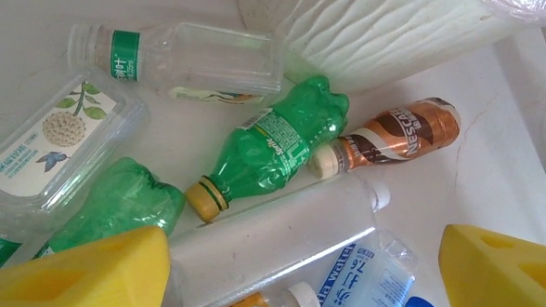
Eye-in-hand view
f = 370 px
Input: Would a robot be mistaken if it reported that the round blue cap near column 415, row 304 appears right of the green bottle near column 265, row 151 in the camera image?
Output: No
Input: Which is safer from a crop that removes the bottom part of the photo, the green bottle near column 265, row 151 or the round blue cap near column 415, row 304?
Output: The green bottle
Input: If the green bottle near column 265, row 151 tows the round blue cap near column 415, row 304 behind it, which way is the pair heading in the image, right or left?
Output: Left
